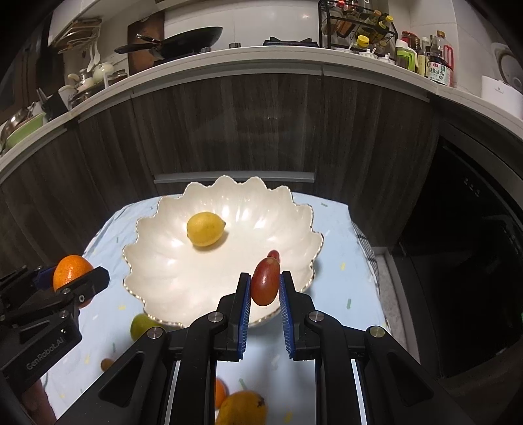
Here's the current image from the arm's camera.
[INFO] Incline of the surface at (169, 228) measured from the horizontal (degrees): 56°
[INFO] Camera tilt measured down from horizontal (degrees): 39°
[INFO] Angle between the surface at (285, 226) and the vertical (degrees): 44°
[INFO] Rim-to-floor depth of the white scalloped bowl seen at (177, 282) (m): 0.06 m
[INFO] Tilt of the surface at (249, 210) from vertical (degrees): 46°
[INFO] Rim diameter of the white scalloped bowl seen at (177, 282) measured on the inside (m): 0.27 m
